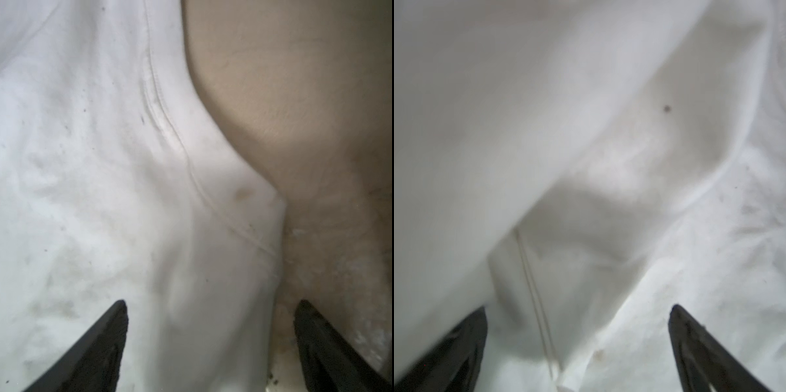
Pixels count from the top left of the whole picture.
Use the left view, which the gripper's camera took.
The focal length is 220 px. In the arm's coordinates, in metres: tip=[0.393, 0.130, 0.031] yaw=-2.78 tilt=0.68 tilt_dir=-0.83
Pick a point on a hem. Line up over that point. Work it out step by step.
Hem: pixel (227, 179)
Where the gripper would land: (216, 310)
Gap right in the image ~ 0.006 m
Gap up in the image ~ 0.059 m
Image right, in the arm's axes = (cos(yaw), sin(yaw)) = (cos(-2.78), sin(-2.78)) = (-0.935, -0.354)
Image up, in the arm's axes = (-sin(yaw), cos(yaw)) = (0.354, -0.935)
Move = gap right * image right + gap up * image up = 0.006 * (-0.935, -0.354) + 0.059 * (0.354, -0.935) = (0.015, -0.057) m
New position = tip + move = (0.393, 0.130) + (0.015, -0.057) = (0.408, 0.073) m
Length of the move = sqrt(0.015**2 + (-0.057)**2) = 0.059 m
Lined up before moving (within 0.02 m)? 0.059 >= 0.02, so no
